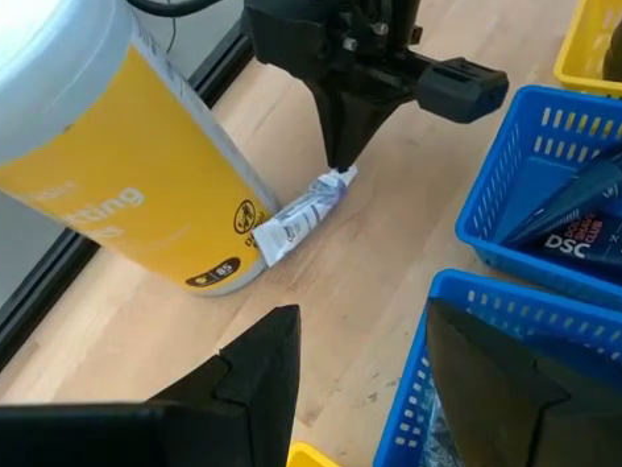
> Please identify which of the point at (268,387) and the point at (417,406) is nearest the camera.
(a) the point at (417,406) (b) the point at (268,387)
(b) the point at (268,387)
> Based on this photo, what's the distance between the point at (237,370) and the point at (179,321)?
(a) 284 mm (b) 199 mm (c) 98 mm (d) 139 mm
(a) 284 mm
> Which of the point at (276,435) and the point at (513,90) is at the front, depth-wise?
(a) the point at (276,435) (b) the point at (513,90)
(a) the point at (276,435)
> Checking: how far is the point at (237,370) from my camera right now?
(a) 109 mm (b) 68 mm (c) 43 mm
(b) 68 mm
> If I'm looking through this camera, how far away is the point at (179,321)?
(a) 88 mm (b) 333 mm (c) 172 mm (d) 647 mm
(b) 333 mm
